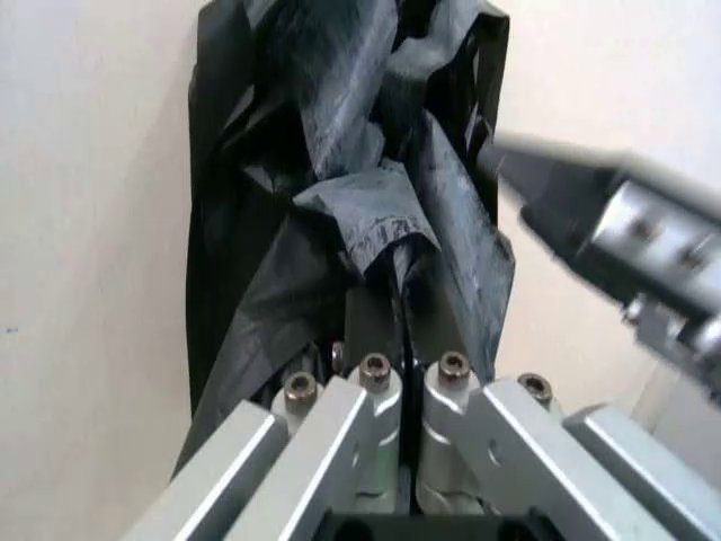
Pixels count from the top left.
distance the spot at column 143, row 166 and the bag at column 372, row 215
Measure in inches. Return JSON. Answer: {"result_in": 9.9}
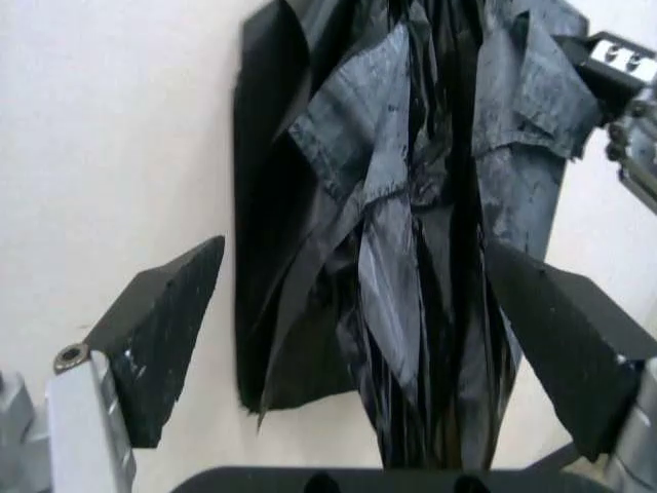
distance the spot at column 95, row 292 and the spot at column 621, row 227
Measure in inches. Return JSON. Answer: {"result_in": 33.3}
